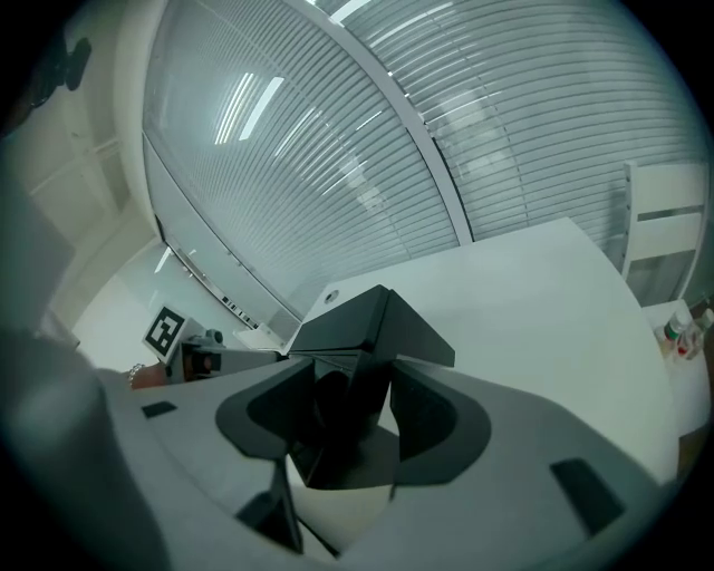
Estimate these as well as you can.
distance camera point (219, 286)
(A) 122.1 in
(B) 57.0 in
(B)
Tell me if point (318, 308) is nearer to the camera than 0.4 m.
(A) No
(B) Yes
(A)
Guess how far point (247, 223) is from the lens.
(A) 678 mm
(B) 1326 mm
(A)
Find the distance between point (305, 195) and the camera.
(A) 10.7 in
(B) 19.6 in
(B)
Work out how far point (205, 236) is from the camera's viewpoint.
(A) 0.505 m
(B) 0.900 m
(B)
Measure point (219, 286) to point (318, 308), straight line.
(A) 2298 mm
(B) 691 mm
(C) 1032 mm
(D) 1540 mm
(D)
